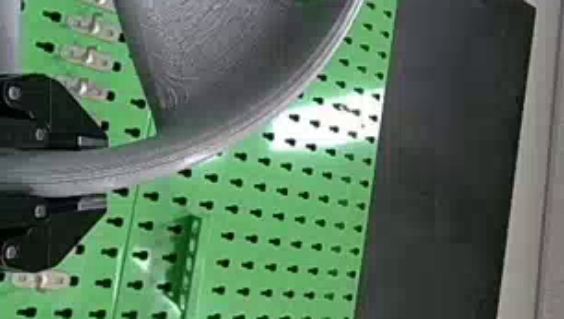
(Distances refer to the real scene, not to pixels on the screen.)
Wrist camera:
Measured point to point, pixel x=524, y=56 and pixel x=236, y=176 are 1.060 m apart.
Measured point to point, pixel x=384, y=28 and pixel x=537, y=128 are 0.806 m apart.
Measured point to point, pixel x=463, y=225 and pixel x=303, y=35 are 1.123 m apart.
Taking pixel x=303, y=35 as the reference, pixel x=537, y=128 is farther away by 1.220 m.
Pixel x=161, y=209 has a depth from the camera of 0.668 m.
